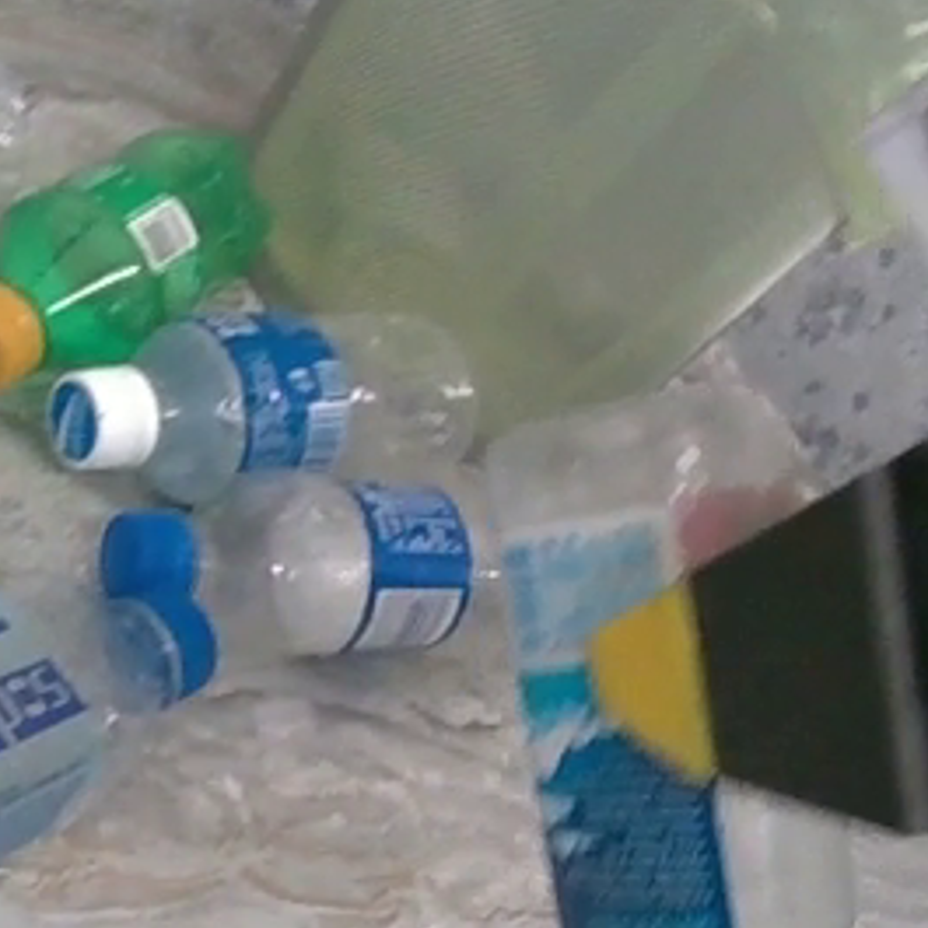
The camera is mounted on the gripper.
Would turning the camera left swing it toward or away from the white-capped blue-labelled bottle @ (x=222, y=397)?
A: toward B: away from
A
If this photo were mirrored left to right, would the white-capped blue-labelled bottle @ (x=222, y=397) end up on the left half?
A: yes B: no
B
